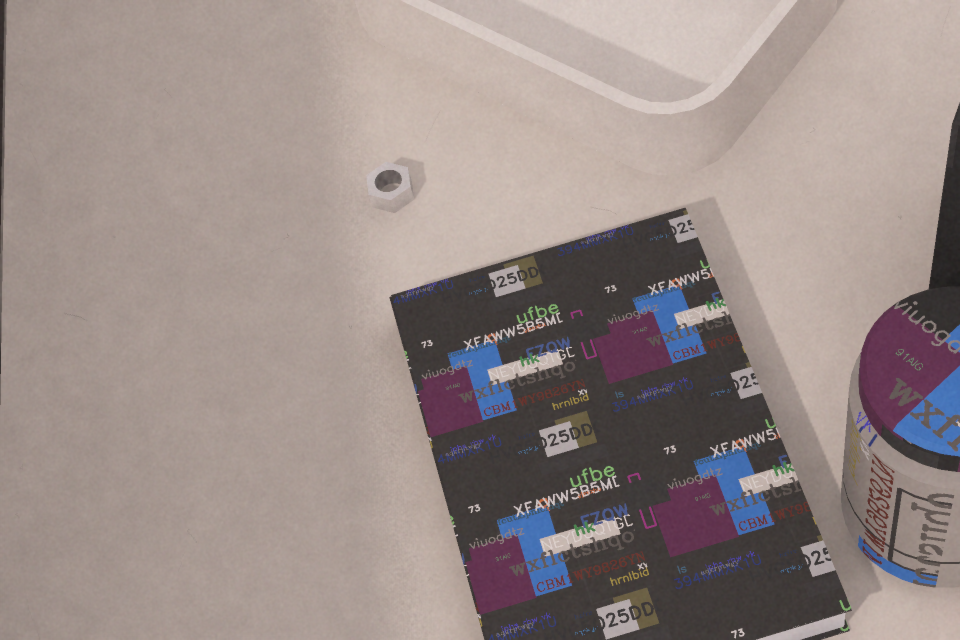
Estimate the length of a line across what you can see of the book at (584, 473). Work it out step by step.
Physical span ≈ 13.1 cm
Edges: (450, 513), (771, 418)
Apparent span = sqrt((771 - 450)^2 + (513 - 418)^2) = 335 px
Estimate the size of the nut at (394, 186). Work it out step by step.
Physical span ≈ 1.9 cm
Edges: (368, 190), (411, 184)
Apparent span = sqrt((411 - 368)^2 + (190 - 184)^2) = 43 px
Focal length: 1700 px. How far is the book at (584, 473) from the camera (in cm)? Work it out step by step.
Distance from the camera = focal length * physical span / apparent span = 1700 * 13.1 / 335 = 66.5 cm
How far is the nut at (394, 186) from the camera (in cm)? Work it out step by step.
Distance from the camera = focal length * physical span / apparent span = 1700 * 1.9 / 43 = 75.1 cm
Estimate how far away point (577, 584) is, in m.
0.64
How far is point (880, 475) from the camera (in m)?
0.58
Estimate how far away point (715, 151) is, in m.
0.75
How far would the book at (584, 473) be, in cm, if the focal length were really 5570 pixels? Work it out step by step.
Distance from the camera = focal length * physical span / apparent span = 5570 * 13.1 / 335 = 217.8 cm
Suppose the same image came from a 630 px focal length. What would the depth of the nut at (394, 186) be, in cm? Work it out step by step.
Distance from the camera = focal length * physical span / apparent span = 630 * 1.9 / 43 = 27.8 cm
